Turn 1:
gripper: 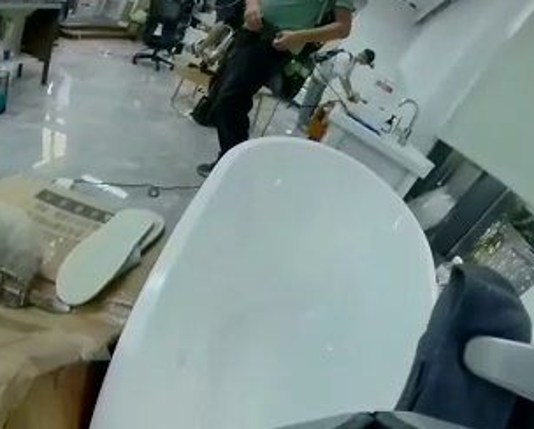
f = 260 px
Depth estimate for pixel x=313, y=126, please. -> About 327.8 cm from the camera.
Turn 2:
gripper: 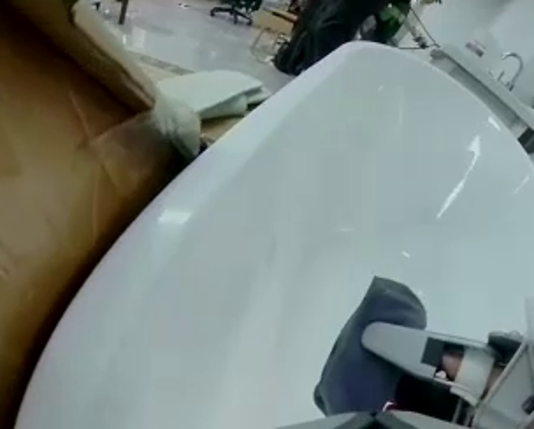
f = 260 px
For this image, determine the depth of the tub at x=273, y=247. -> I'd say 47.1 cm.
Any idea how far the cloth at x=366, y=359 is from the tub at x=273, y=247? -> Close to 30.8 cm.
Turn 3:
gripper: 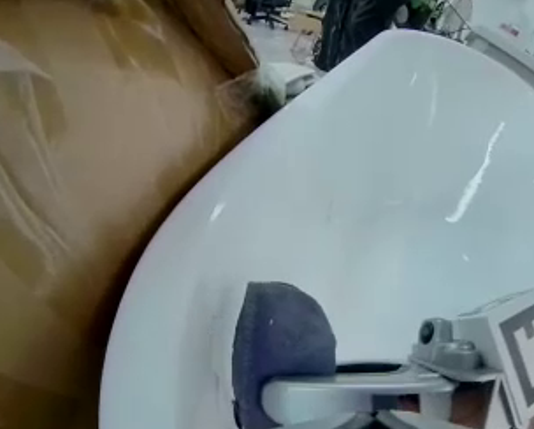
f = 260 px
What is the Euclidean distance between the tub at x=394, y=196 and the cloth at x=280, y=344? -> I get 78.7 cm.
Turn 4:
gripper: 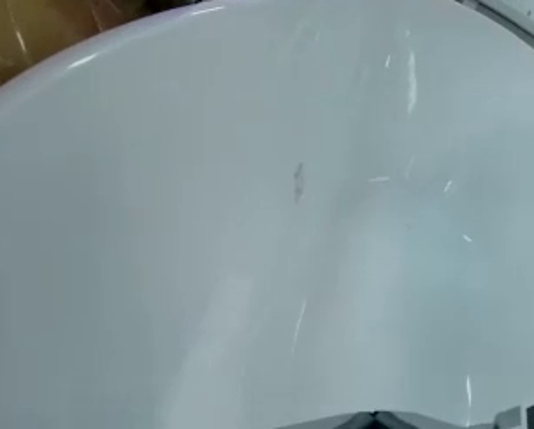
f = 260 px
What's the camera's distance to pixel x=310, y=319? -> Somewhere near 44.2 cm.
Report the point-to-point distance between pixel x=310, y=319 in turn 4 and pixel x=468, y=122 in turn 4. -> That's roughly 69.1 cm.
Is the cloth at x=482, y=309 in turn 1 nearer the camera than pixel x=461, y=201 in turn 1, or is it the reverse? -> The cloth at x=482, y=309 in turn 1.
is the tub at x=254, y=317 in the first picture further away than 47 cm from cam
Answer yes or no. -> Yes
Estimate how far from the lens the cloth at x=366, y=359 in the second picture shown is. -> The camera is 17.4 cm from the cloth at x=366, y=359 in the second picture shown.
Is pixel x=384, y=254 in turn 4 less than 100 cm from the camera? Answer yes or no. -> Yes
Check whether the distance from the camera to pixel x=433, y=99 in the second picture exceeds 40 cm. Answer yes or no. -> Yes
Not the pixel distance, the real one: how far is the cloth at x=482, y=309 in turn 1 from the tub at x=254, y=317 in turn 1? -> Roughly 87.2 cm.
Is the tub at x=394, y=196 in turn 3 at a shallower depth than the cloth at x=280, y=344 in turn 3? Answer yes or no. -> No
